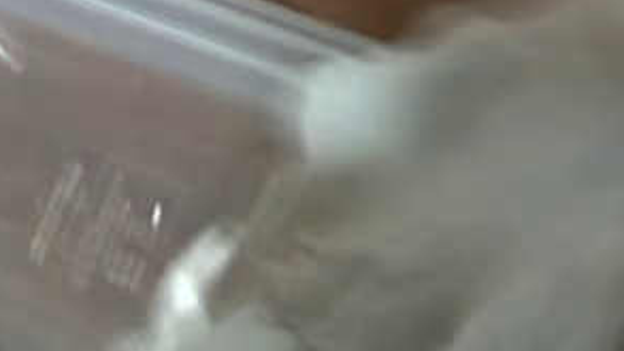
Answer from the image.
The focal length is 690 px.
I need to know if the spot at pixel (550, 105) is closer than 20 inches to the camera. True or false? True.
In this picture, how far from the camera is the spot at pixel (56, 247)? 9.4 inches.
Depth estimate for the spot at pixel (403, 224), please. 8.3 inches.
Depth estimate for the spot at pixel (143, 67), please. 9.5 inches.
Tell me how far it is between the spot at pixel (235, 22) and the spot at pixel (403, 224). 3.6 inches.
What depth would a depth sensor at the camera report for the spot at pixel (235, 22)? 9.4 inches.
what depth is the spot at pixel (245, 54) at 9.4 inches.
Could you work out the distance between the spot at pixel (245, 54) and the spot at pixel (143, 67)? 1.4 inches.
